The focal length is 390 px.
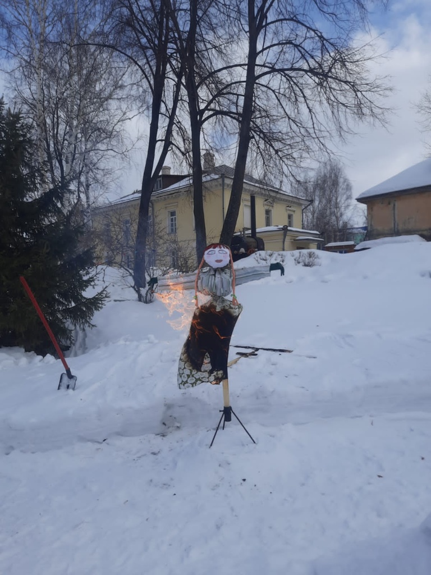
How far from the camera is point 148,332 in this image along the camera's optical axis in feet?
24.0

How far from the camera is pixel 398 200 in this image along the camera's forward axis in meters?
18.3

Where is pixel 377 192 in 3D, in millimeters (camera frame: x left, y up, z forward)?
(-7727, 4540, 18719)

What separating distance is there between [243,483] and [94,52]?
41.3 ft

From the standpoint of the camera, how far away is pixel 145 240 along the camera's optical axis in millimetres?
11344

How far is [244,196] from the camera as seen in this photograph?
2680 centimetres

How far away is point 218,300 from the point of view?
3.95 metres

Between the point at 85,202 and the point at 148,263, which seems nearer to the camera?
the point at 148,263

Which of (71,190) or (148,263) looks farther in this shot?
(148,263)

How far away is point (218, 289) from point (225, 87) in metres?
10.0

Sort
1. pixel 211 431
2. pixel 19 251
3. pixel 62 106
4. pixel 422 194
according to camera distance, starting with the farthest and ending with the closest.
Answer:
pixel 422 194 → pixel 62 106 → pixel 19 251 → pixel 211 431

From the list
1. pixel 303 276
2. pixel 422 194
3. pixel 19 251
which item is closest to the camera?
pixel 19 251

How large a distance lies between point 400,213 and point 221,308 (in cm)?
1716

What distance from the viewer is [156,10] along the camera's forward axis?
1188 cm

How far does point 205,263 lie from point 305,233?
80.4ft

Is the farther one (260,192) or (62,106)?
(260,192)

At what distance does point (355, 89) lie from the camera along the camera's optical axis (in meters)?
10.6

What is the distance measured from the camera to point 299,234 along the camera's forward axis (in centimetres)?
2711

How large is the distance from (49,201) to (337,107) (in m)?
8.22

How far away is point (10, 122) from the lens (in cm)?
661

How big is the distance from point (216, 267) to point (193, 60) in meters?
9.84

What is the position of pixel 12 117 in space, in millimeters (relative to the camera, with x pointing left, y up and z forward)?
(3449, 2886, 6668)

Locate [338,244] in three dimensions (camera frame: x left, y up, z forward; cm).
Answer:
(-931, 326, 2978)
